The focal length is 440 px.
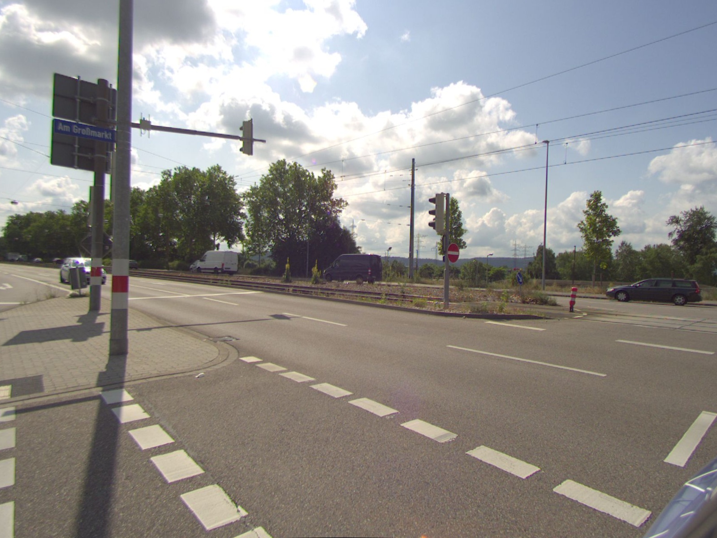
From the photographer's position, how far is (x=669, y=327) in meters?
10.4

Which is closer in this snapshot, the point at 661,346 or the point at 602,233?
the point at 661,346

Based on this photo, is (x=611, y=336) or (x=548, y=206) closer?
(x=611, y=336)

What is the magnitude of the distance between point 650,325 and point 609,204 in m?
29.0

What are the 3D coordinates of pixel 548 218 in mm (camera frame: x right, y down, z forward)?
(17338, -4074, 37181)

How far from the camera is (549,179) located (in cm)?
3715

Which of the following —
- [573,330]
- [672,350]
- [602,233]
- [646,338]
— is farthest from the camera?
[602,233]

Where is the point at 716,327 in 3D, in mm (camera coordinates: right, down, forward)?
(9295, 1374, 11013)

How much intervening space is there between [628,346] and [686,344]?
4.21ft

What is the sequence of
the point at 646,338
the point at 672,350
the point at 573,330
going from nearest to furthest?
the point at 672,350 → the point at 646,338 → the point at 573,330

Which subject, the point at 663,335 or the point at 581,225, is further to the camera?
the point at 581,225

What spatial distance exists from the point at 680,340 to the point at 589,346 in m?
2.37

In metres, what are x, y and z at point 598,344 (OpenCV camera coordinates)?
(4.63, 1.31, 8.04)

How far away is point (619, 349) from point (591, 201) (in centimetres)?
3284

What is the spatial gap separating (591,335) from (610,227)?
30390 millimetres

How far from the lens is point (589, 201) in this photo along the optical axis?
36.4 metres

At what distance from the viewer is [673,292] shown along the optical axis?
25.5 meters

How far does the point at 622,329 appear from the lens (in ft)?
33.0

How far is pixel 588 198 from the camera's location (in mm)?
36016

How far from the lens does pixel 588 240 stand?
3646 centimetres

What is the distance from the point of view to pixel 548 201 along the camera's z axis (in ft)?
122

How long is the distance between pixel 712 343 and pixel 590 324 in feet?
8.38

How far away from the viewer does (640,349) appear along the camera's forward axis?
7.57 m
